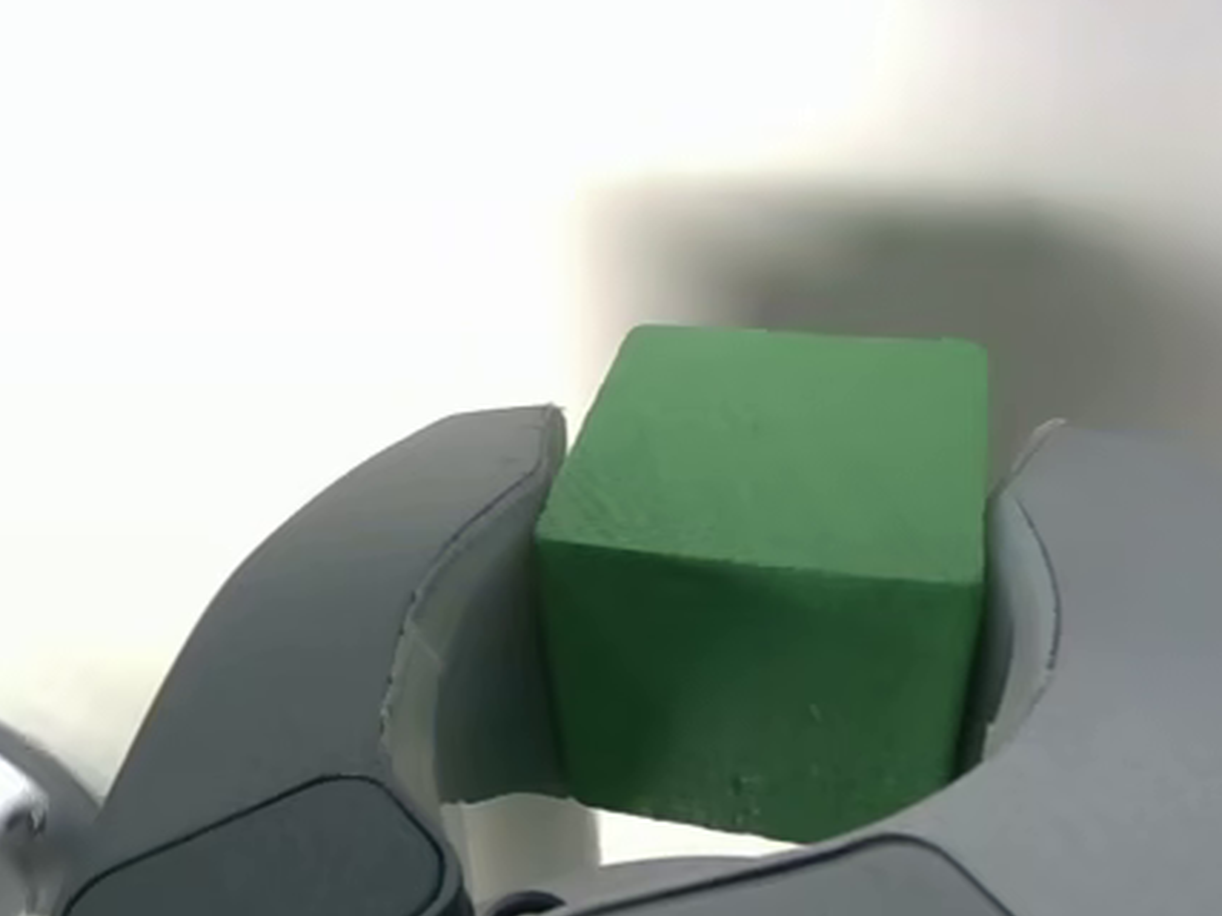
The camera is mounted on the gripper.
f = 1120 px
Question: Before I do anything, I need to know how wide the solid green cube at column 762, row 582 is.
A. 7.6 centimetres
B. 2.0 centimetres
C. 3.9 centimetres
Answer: C

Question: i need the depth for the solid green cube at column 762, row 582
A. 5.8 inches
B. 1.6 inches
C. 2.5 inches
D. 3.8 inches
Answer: D

